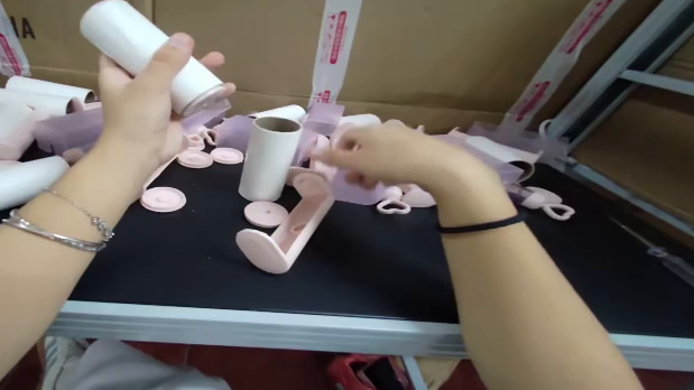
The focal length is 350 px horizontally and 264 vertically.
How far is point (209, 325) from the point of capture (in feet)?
0.694

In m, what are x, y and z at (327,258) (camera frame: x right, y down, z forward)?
(-0.019, 0.066, 0.302)

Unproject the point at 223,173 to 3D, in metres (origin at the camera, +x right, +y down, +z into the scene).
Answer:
(-0.130, -0.030, 0.356)

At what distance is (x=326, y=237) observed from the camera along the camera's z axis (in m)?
0.323

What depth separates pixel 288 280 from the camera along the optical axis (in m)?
0.268

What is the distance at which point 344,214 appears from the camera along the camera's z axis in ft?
1.164

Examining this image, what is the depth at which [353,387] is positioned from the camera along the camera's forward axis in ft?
2.943

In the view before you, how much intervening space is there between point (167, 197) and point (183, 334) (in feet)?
0.482

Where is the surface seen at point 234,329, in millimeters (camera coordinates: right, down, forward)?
(-69, 109, 218)

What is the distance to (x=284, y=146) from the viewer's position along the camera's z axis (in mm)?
299

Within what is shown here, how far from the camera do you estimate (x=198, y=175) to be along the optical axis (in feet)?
1.118

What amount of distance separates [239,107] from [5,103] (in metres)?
0.300

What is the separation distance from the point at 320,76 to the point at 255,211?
306 millimetres

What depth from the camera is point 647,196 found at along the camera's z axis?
23.91 inches

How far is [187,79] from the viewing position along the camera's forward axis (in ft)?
0.681

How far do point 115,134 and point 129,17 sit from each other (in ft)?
0.345

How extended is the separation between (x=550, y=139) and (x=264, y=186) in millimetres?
499
